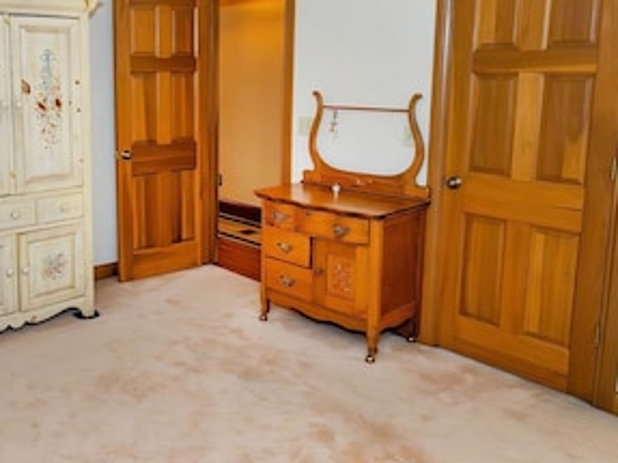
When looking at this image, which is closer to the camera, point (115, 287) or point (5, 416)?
point (5, 416)

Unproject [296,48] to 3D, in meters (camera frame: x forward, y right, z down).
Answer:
(5.08, -0.10, -1.14)

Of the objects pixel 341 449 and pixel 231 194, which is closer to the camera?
pixel 341 449

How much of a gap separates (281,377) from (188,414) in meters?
0.64

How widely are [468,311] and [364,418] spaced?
1109mm

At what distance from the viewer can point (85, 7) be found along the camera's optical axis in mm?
4410

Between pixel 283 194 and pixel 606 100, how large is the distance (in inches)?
69.2

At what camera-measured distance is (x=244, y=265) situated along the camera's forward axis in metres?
5.87

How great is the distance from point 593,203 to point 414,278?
1.09 m

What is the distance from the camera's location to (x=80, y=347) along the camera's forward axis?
13.7 ft

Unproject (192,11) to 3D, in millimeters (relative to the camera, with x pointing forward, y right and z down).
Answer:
(5651, -841, -1563)

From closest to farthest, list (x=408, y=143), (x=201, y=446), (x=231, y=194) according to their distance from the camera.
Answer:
(x=201, y=446), (x=408, y=143), (x=231, y=194)

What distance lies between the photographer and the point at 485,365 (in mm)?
4264

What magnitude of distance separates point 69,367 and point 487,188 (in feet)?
7.56

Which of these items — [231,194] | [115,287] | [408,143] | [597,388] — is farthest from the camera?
[231,194]

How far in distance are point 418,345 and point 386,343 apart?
17 cm

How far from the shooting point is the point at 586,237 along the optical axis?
3.78m

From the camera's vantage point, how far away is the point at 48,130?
4343 mm

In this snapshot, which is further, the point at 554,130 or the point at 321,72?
the point at 321,72

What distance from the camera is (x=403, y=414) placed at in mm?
3583

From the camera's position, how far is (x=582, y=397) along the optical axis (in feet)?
12.7

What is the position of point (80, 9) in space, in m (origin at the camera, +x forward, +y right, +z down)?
(4.38, -1.29, -1.26)

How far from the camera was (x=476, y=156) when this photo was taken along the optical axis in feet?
13.8
